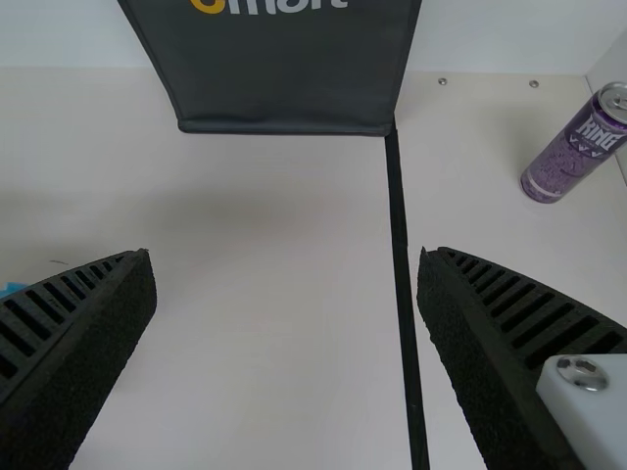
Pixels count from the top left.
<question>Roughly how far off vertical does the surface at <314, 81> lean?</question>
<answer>1°</answer>
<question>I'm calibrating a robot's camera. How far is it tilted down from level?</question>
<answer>66°</answer>
